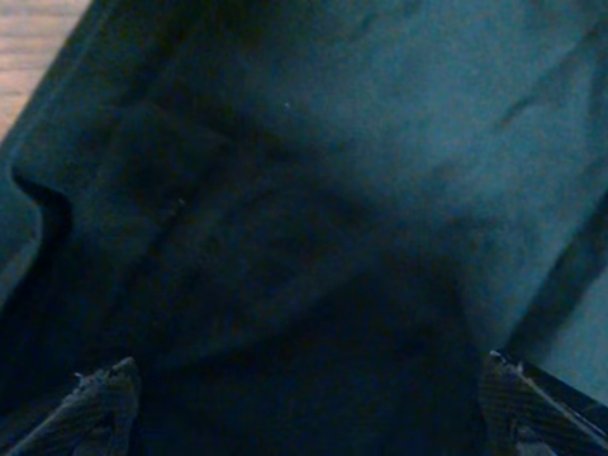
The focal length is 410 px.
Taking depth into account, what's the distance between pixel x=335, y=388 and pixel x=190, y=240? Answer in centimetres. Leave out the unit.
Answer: 5.5
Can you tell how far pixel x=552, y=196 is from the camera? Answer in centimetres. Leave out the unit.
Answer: 12.4
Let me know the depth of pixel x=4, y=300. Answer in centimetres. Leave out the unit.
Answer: 10.0
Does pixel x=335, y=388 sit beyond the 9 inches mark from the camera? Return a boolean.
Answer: false
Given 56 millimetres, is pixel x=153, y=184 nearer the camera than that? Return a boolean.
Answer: false
